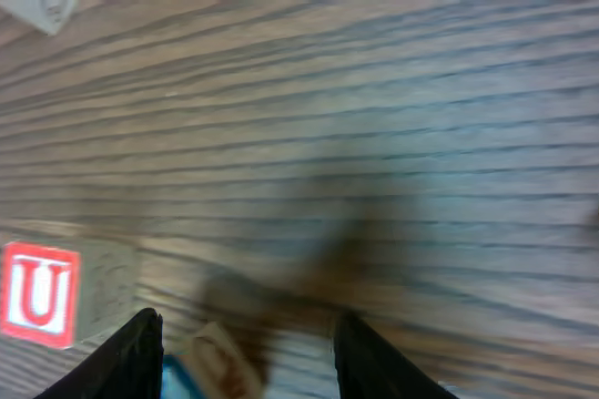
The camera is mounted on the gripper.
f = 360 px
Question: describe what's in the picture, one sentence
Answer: A gripper's dark fingers reach over a grey-brown wood-grain surface with a few small letter blocks near the left and bottom edges.

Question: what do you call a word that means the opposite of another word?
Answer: An antonym

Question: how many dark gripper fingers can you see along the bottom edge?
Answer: There are two dark gripper fingers along the bottom edge.

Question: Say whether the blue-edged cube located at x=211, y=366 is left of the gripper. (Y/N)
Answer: Y

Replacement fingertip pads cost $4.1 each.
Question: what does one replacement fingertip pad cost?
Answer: $4.1

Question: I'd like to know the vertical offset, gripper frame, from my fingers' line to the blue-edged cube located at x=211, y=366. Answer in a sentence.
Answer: In gripper coordinates, the vertical delta from the gripper's pointing axis to the blue-edged cube located at x=211, y=366 is 1.8cm down.

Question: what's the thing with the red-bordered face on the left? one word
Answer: Block

